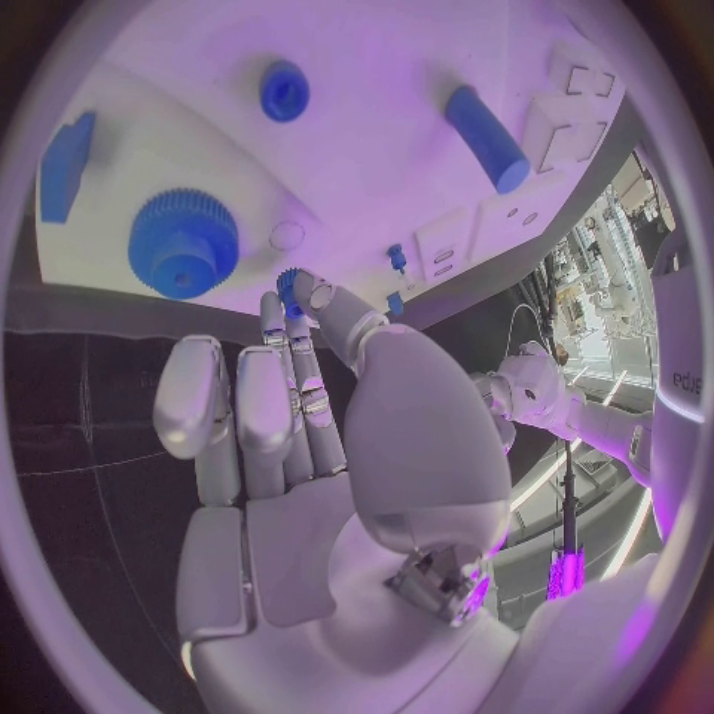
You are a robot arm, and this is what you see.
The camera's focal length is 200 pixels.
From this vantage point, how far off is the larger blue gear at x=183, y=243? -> Depth: 2.6 inches.
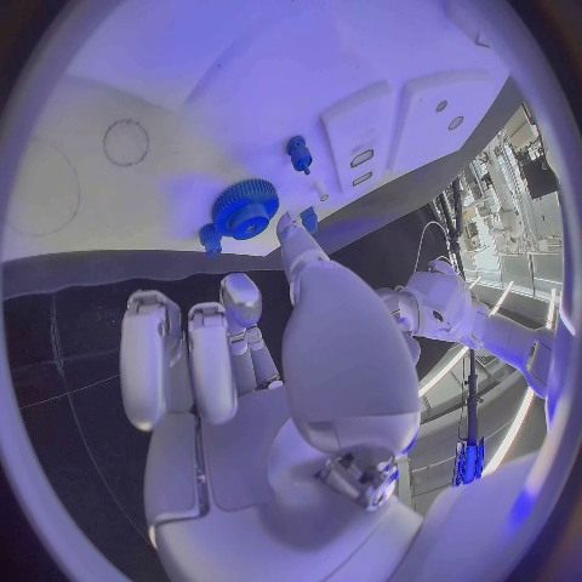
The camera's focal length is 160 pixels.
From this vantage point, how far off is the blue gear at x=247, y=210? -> Depth: 4.9 inches.
